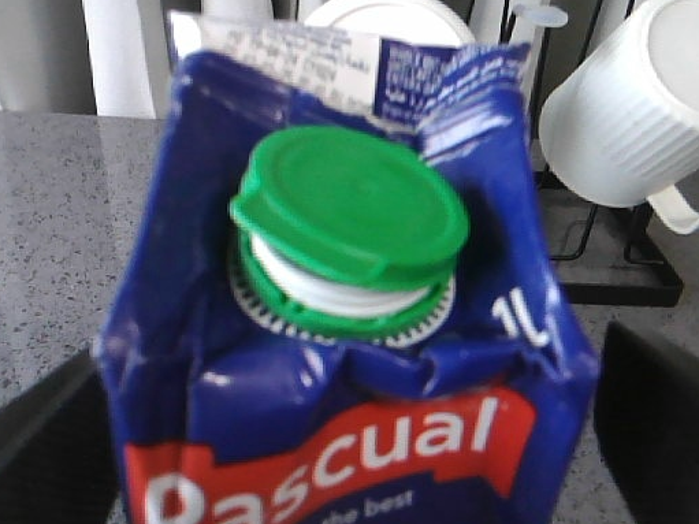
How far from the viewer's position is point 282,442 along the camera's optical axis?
0.080 metres

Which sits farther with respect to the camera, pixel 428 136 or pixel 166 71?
pixel 166 71

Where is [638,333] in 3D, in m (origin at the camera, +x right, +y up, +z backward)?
(0.041, -0.010, -0.095)

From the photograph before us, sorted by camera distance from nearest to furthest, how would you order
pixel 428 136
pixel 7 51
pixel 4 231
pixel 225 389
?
pixel 225 389 < pixel 428 136 < pixel 4 231 < pixel 7 51

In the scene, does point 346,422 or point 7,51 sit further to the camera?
point 7,51

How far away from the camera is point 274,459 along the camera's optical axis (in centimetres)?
8.0

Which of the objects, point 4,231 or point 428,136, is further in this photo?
point 4,231

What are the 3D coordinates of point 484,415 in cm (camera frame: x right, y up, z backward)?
(1.7, -1.9, -8.6)

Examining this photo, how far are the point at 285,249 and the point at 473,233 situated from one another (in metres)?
0.029

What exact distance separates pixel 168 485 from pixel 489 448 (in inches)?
1.55

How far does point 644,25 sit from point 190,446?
275mm

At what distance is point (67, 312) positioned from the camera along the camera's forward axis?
343 mm

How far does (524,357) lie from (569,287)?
301 mm

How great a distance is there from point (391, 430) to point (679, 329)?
1.051ft

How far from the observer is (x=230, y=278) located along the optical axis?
8.8cm

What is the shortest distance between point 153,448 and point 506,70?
74mm

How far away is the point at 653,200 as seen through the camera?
0.346 meters

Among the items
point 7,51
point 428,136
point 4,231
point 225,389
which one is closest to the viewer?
point 225,389

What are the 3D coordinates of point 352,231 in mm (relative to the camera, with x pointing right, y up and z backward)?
(0, 4, -81)

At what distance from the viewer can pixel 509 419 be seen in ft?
0.278

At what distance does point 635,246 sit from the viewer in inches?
16.00

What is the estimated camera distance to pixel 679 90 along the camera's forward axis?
0.273 m

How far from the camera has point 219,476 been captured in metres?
0.079
